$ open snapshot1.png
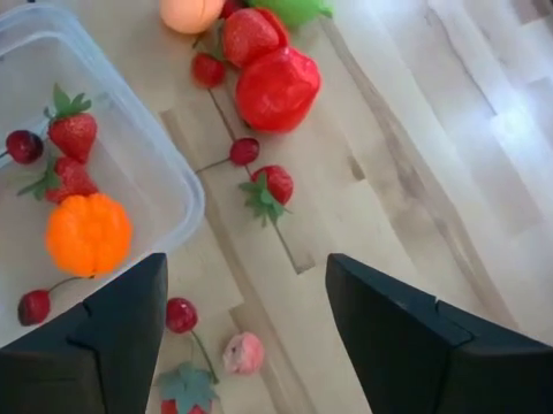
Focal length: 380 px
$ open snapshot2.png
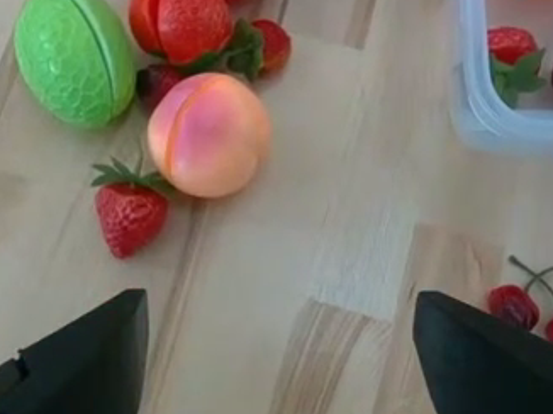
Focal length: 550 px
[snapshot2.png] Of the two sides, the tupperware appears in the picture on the right.
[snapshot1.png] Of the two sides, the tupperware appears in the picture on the left.
